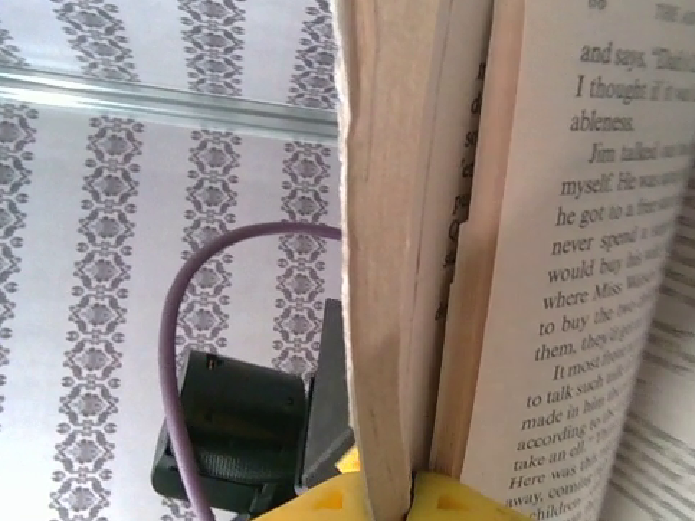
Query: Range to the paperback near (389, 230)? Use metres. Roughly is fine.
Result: Close to 0.07 metres.
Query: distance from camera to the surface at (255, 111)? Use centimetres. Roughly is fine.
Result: Somewhere near 85 centimetres.
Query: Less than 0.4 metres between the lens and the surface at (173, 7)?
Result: no
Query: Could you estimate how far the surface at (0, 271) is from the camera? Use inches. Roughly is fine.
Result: Roughly 30 inches from the viewpoint.
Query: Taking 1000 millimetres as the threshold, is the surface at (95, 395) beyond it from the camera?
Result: no
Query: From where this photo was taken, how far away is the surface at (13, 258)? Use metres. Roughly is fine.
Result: About 0.77 metres from the camera.
